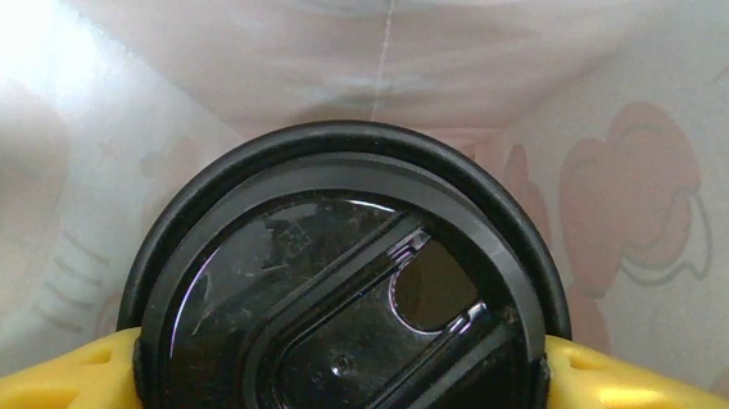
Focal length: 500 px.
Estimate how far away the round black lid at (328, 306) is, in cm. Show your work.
True size ≈ 8.0 cm
Edge pixels: (122, 308), (563, 305)
Size in the image = sqrt((563 - 122)^2 + (308 - 305)^2) = 441 px
Depth = focal length * true size / size in the image = 500 * 8.0 / 441 = 9.1 cm
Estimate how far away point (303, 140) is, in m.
0.090
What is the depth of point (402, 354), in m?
0.085
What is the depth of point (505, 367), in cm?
8.2
